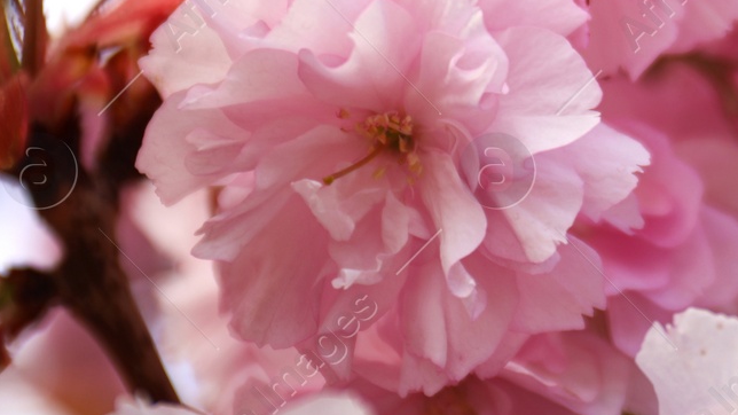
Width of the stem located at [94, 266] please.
0.006m.
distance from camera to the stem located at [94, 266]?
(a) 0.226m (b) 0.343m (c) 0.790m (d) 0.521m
a
